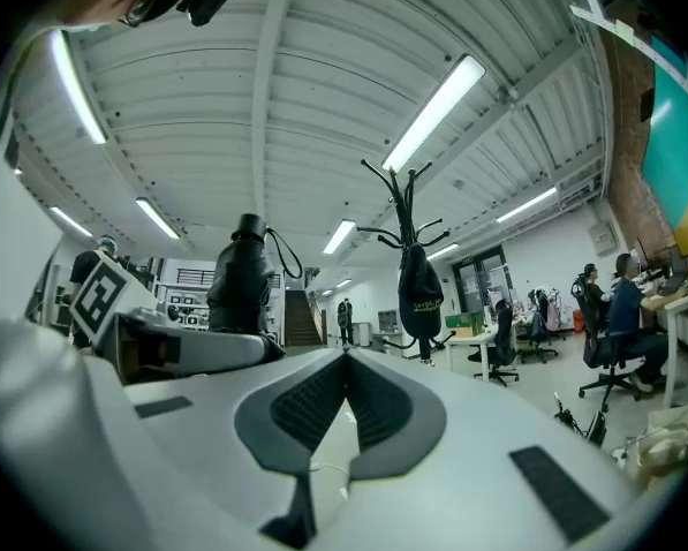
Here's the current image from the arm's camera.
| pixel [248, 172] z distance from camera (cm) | 182 |
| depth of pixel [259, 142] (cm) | 130 |
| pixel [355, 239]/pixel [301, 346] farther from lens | pixel [301, 346] |
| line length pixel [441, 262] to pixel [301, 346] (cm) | 531 |
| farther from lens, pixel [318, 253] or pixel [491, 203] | pixel [318, 253] |
